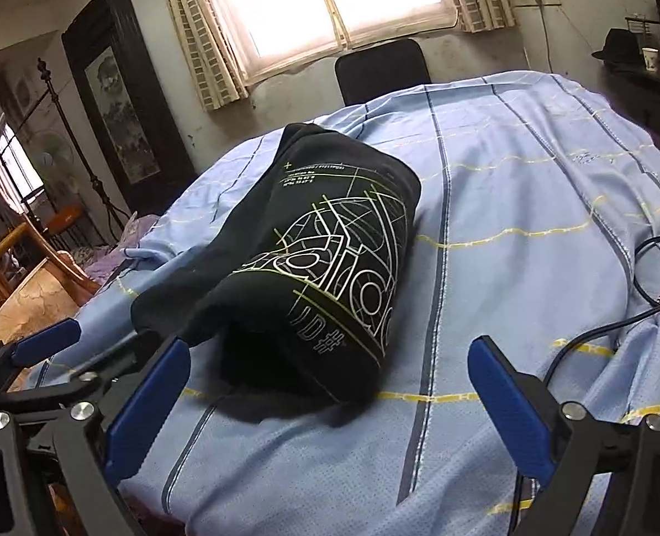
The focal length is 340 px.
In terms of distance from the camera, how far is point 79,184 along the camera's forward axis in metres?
1.978

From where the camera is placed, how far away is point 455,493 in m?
0.126

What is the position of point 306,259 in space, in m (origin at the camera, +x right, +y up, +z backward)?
(-0.012, 0.005, -0.180)

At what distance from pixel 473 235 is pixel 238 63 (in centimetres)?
164.0

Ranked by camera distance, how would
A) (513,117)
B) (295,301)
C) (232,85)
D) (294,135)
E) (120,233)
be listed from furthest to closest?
(120,233) → (232,85) → (513,117) → (294,135) → (295,301)

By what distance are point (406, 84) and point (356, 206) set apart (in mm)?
1393

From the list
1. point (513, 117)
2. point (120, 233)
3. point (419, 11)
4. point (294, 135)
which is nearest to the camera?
point (294, 135)

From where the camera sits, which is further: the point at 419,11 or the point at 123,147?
the point at 123,147

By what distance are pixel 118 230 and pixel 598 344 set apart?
8.700ft

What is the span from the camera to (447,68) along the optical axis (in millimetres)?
1280

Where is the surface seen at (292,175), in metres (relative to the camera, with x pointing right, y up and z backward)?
(-0.029, 0.071, -0.254)

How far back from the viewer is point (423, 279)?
0.272m

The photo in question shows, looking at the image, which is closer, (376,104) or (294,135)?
(294,135)

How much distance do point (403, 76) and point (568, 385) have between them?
149.7 cm

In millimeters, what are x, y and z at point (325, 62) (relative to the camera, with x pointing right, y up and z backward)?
(-23, 968, -1395)

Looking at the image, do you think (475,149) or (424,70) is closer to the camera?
(475,149)

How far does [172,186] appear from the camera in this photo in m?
1.793

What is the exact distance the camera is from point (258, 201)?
280 mm

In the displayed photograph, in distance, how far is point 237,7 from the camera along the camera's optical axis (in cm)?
130.1

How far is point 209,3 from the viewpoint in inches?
46.30

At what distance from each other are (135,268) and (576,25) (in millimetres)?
1859

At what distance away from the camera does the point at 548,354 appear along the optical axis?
0.562 feet

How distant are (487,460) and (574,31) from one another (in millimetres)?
1749
